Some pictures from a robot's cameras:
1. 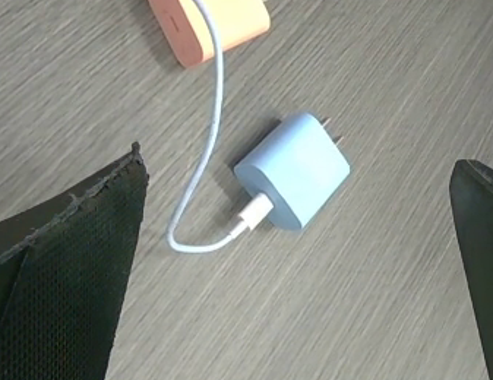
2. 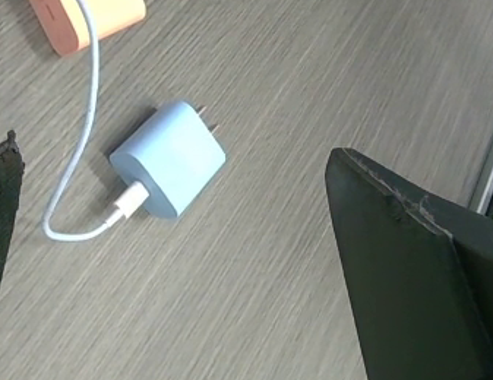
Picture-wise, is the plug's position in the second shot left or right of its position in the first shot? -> left
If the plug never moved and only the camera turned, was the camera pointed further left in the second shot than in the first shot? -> no
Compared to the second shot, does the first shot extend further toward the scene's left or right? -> left
